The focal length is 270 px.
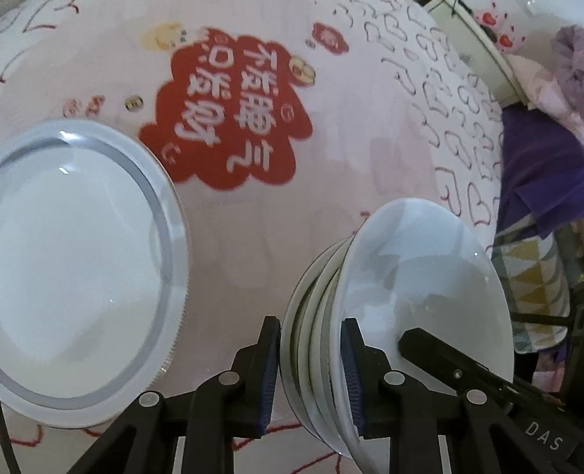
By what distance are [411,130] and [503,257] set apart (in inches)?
23.41

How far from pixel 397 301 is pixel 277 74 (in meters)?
0.255

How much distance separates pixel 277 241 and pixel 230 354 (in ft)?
0.317

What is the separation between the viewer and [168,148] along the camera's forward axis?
0.203 metres

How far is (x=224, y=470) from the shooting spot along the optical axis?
0.043 meters

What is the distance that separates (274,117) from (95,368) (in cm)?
26.1

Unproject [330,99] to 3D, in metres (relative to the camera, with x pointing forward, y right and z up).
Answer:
(0.293, 0.042, 0.159)

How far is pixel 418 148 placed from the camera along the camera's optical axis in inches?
13.86

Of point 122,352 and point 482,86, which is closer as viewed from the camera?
point 122,352

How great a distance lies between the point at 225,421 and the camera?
0.198 feet

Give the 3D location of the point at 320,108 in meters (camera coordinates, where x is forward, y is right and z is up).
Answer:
(0.282, 0.029, 0.140)

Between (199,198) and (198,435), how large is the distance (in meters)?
0.179

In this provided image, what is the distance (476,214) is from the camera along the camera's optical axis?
15.42 inches

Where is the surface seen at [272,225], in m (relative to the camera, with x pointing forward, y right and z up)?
(0.229, -0.016, 0.009)

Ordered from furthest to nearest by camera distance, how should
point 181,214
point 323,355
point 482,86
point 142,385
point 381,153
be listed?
1. point 482,86
2. point 381,153
3. point 181,214
4. point 142,385
5. point 323,355

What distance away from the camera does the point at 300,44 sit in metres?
0.295

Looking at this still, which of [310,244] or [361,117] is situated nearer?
[310,244]

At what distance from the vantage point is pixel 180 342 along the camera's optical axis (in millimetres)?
176

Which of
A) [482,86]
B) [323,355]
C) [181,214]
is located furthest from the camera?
[482,86]

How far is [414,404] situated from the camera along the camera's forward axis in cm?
6.0

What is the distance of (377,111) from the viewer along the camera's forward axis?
0.328 metres

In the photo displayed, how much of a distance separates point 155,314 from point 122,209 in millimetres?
79

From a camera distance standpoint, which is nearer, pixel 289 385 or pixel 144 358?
pixel 289 385
